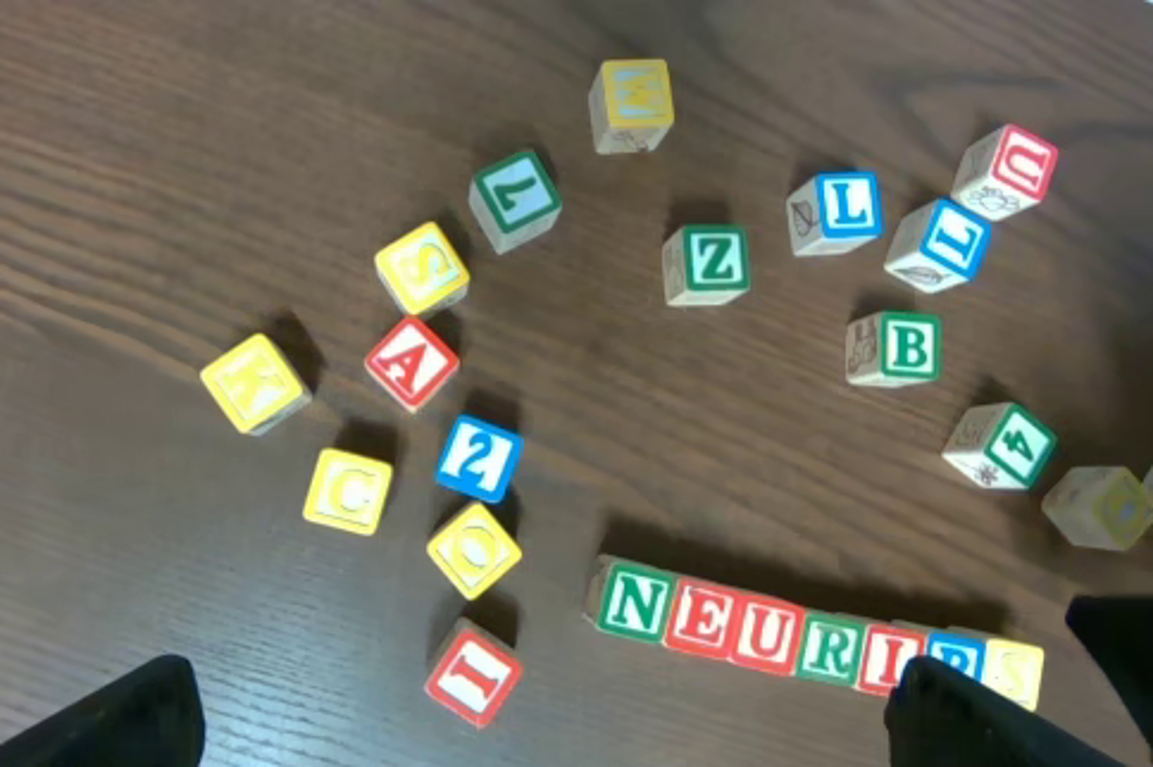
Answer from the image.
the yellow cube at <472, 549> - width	2.9 cm
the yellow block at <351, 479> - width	3.0 cm
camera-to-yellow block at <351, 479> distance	31.4 cm
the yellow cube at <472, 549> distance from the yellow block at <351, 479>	5.7 cm
